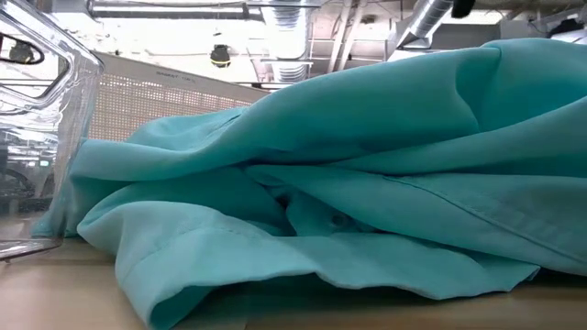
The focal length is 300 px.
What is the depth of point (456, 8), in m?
0.47
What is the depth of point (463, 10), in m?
0.47
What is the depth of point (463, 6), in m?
0.46
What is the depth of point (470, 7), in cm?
46.8
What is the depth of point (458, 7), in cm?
46.8
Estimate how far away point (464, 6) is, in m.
0.46
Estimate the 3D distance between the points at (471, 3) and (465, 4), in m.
0.01
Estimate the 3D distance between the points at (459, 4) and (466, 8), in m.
0.01
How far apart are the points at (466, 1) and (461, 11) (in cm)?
1.7
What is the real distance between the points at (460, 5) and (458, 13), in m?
0.01
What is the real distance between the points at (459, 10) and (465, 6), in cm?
1.0
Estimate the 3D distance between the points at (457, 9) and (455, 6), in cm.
0.6
